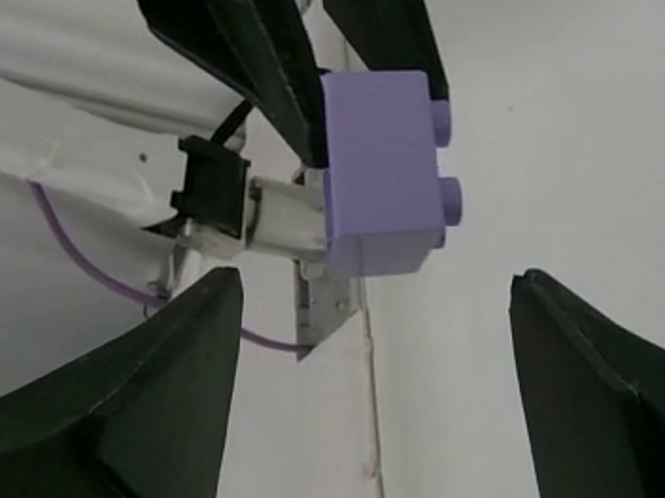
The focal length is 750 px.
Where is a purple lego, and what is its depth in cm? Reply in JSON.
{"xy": [390, 208], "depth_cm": 12.9}
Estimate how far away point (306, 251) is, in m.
0.655
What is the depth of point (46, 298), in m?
1.392
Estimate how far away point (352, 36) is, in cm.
18.3
